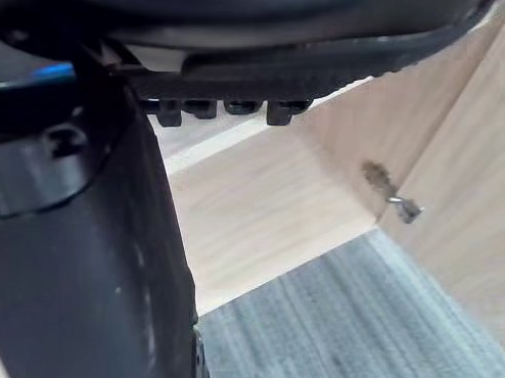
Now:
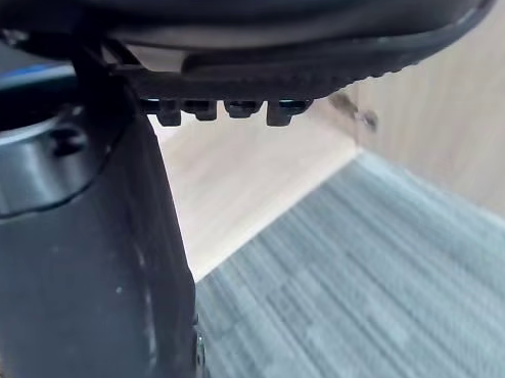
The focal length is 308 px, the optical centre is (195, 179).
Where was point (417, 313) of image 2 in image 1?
out of view
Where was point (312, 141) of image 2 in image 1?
[323, 205]
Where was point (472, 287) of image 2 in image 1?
out of view
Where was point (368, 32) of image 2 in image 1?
on the gripper
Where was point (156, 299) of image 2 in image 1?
on the gripper
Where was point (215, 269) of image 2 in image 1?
hidden
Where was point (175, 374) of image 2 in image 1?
on the gripper
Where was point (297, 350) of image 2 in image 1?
out of view
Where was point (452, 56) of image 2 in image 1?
out of view
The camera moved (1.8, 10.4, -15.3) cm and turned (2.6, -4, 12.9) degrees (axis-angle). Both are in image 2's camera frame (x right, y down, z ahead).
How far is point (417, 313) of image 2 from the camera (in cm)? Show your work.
Same point in image 1: out of view, so can't triangulate
Depth by eye ≈ 54.5 cm
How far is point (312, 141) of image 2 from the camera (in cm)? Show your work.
Same point in image 1: (323, 205)
Lens distortion: small
Without the rotation = (323, 205) rotated by (-2.6, 4, -12.9) degrees = (354, 187)
Disparity in y = 187 - 141 = 46 px
Pixels from centre = 187 - 179 = 8 px
Depth = (focal length × move down - pixels from centre × move ahead) / disparity = (308 × 10.4 - 8 × (-15.3)) / 46 = (3203.2 - (-122.4)) / 46 = 3325.6 / 46 = 72.3 cm
